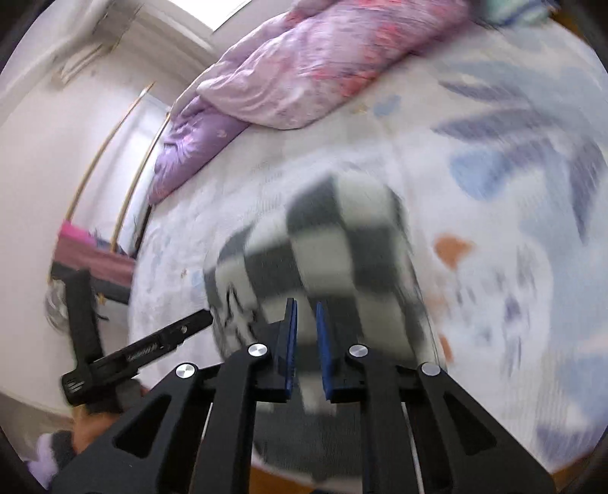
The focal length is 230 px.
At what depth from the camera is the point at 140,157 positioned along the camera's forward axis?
6.421 feet

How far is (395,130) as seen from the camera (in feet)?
1.210

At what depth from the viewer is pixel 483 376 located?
183mm

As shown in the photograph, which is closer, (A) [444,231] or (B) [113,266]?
(A) [444,231]

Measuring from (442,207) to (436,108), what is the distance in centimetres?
21.3

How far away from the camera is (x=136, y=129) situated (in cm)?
191.8

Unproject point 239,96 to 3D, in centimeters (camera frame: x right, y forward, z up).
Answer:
(-18.6, 57.6, 45.1)

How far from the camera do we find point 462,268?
0.802 feet

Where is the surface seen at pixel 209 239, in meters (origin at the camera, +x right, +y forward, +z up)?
(-0.257, 0.616, 0.024)

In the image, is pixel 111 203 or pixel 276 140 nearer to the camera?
pixel 276 140

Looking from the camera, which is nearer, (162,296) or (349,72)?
(349,72)

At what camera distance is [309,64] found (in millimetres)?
433

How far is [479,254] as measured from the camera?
23.5cm

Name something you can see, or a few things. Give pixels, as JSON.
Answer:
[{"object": "sweater", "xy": [323, 258]}]

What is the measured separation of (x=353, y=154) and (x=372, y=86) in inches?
8.64

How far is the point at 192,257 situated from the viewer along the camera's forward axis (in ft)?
2.131

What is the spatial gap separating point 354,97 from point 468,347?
0.540 metres

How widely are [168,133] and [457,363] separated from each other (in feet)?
5.299
